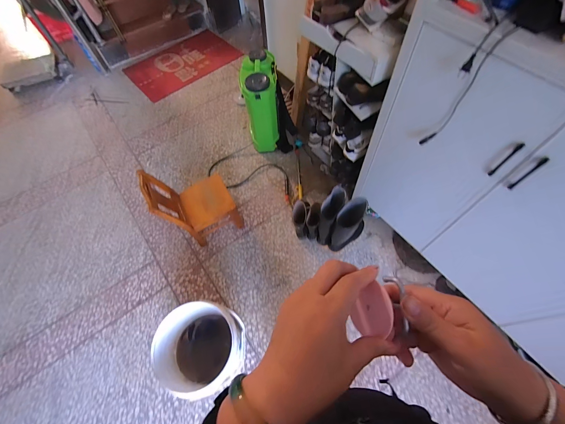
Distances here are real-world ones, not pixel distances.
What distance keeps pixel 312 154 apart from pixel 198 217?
818mm

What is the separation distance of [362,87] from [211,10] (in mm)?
2028

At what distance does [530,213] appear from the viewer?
0.742m

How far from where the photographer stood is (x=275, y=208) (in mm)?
1518

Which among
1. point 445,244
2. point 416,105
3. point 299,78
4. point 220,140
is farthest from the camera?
point 220,140

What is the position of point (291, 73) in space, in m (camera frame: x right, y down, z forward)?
(0.069, -1.008, 1.923)

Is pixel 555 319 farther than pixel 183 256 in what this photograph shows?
No

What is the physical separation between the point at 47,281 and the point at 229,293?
976mm

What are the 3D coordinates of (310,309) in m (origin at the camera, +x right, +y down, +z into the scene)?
(0.021, 0.073, 0.198)

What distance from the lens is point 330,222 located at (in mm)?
1089

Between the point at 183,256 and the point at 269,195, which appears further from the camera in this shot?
the point at 269,195

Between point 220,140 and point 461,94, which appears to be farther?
point 220,140

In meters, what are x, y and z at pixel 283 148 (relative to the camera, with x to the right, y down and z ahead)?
(0.003, -0.411, 1.709)

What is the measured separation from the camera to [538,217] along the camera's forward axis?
0.734 m

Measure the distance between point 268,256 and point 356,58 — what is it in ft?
3.131

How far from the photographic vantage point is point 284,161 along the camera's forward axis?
65.56 inches

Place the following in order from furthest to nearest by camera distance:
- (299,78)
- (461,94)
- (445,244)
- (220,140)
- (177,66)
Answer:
1. (177,66)
2. (220,140)
3. (299,78)
4. (445,244)
5. (461,94)

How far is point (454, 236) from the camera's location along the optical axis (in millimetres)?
1035

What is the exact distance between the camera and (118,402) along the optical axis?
43.84 inches

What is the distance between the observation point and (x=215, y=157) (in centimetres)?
173.2

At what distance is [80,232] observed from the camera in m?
1.498

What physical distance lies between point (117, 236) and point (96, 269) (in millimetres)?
193

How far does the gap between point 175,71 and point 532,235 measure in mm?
2436
